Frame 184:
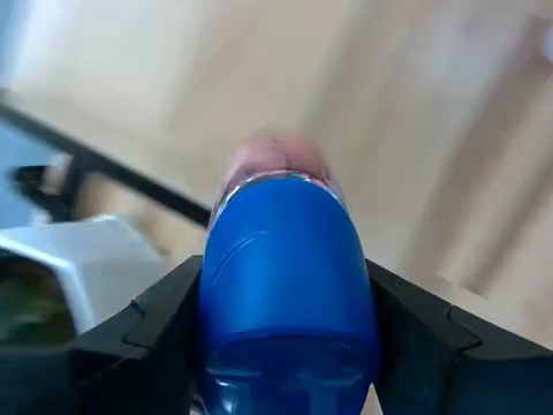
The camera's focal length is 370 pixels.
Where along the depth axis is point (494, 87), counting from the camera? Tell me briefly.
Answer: It's 32.8 cm away.
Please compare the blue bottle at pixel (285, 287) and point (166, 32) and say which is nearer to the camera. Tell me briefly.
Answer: The blue bottle at pixel (285, 287), it seems.
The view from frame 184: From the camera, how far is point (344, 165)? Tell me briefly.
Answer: Somewhere near 35.3 cm.
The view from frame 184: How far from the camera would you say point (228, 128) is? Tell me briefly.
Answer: Somewhere near 36.4 cm.
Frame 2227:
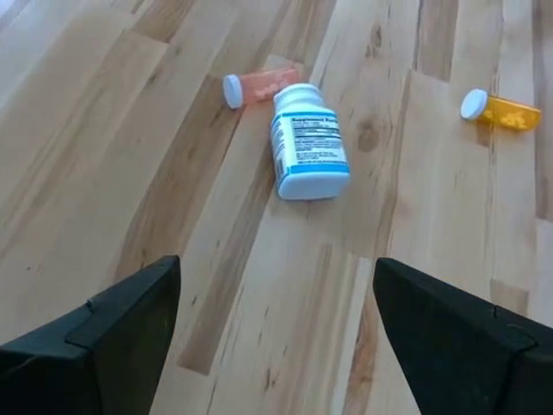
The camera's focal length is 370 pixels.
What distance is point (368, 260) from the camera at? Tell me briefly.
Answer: The camera is 28.3 cm from point (368, 260).
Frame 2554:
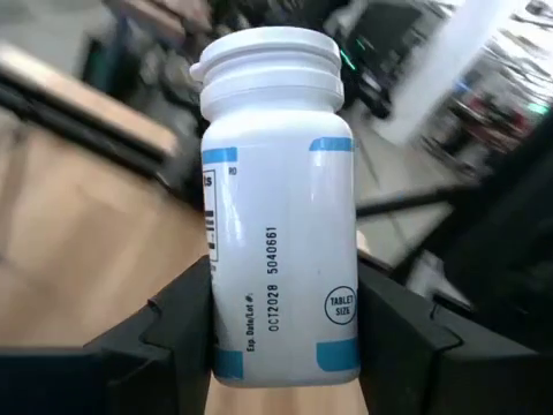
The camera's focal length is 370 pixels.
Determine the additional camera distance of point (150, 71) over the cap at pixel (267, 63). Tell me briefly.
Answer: Depth difference is 228.1 cm.
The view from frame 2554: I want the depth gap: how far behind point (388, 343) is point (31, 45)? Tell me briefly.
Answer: 226.1 cm behind.
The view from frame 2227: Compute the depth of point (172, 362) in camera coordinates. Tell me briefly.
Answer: Estimated at 22.7 cm.
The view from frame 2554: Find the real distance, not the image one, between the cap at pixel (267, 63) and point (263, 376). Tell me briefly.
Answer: ~7.1 cm
